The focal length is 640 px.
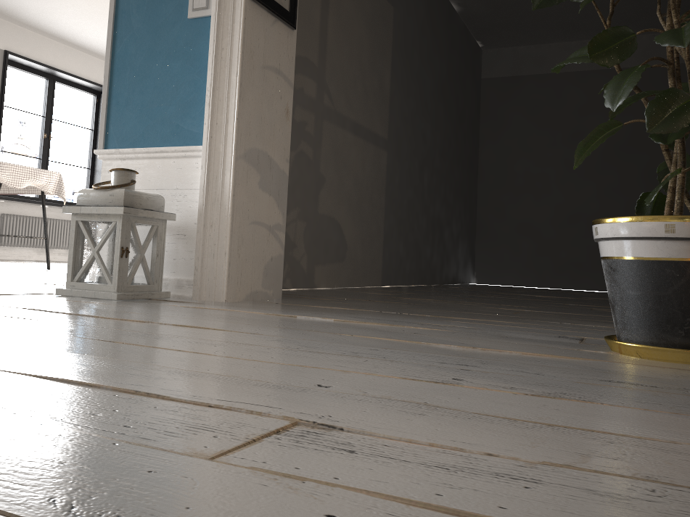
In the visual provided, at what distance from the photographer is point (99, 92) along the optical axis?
31.4 feet

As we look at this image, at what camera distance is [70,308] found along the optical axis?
1.77m

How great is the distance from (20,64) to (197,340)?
28.0 ft

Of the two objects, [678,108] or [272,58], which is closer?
[678,108]

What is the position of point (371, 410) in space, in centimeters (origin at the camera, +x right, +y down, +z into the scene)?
(3, 17, 74)

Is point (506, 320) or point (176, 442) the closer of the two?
point (176, 442)

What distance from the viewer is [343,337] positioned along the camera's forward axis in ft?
4.84

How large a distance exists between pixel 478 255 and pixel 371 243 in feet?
11.6

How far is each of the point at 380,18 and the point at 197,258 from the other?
3186 millimetres

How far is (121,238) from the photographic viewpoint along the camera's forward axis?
223 cm

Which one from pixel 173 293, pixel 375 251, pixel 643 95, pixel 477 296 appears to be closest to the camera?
pixel 643 95

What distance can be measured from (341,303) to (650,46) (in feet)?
20.9

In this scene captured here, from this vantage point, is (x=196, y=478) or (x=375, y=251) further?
(x=375, y=251)

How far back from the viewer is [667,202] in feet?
4.82

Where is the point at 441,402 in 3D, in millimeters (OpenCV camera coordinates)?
(120, 178, 812)

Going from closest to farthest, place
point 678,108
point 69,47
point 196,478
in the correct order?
point 196,478 → point 678,108 → point 69,47

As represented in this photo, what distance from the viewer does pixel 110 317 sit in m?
1.61

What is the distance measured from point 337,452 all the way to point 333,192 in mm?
3704

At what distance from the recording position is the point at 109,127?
2699 mm

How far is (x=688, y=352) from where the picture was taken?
4.28ft

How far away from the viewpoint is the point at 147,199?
235 cm

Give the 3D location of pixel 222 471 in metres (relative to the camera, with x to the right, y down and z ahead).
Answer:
(-0.09, 0.16, 0.50)

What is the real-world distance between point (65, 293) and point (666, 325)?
1.90 m
